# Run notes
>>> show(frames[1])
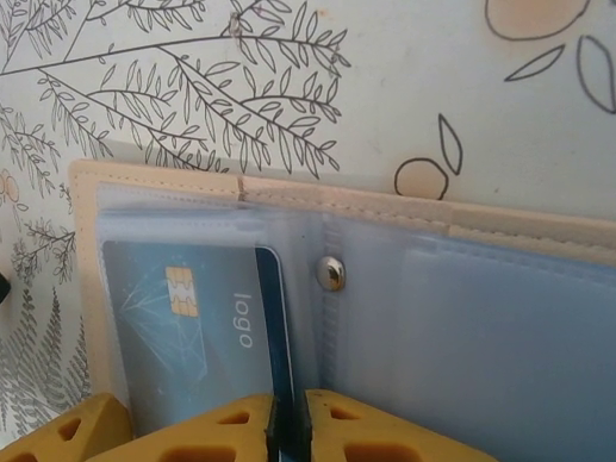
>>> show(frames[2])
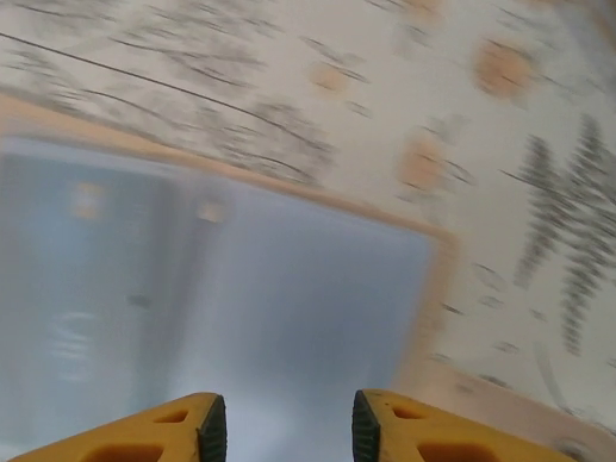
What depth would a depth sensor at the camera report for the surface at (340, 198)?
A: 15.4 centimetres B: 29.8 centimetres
A
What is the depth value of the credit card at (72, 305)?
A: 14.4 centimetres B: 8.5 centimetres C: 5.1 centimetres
A
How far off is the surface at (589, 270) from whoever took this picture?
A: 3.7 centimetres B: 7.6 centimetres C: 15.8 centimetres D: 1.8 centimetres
C
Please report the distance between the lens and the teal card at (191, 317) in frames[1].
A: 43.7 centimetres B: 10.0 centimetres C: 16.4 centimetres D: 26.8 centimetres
B
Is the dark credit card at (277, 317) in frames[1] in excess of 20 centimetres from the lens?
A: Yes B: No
B
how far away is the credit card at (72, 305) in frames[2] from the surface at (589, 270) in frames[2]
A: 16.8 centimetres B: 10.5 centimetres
A
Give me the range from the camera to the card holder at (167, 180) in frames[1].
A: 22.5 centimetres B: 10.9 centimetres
B
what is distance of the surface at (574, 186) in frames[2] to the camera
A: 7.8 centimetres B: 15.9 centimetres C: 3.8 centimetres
B
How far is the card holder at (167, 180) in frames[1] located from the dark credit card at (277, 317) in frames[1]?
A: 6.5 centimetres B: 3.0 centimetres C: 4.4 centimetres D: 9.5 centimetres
C
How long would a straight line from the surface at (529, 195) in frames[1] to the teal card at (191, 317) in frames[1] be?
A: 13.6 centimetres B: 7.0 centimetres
B
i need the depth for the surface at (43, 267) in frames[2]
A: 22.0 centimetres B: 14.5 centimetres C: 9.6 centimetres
B
